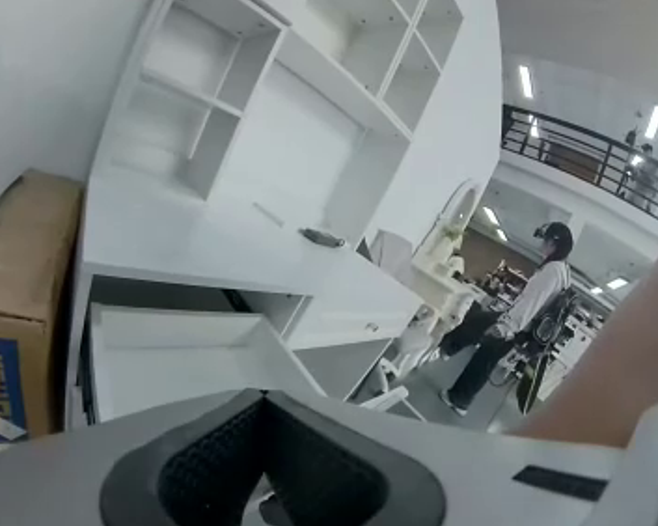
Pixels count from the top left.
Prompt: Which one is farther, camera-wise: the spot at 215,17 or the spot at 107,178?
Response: spot at 215,17

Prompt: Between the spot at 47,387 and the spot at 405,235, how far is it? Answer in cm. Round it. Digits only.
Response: 205

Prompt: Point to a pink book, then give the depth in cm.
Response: Can't see any pink book.

